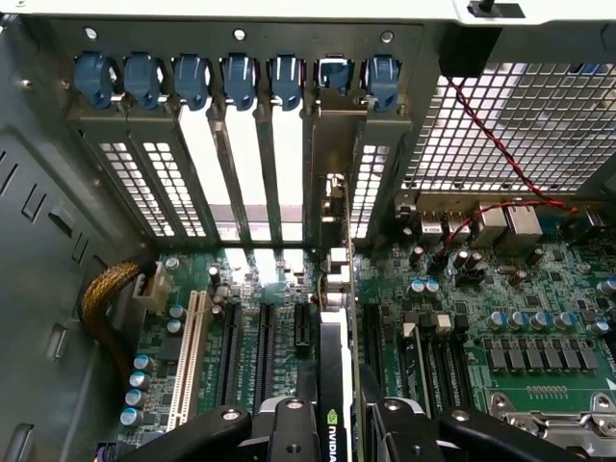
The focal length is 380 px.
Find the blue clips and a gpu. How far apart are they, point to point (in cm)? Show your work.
Blue clips: at (241, 77), depth ≈ 15.5 cm
Gpu: at (333, 371), depth ≈ 14.0 cm
Offset in the image plane ≈ 12.1 cm
Depth offset = 15.5 − 14.0 = 1.5 cm
Total distance = √(offset in the image plane² + depth offset²) = √(12.1² + 1.5²) = 12.2 cm
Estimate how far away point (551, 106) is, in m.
0.18
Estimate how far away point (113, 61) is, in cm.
15.7
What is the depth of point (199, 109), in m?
0.16
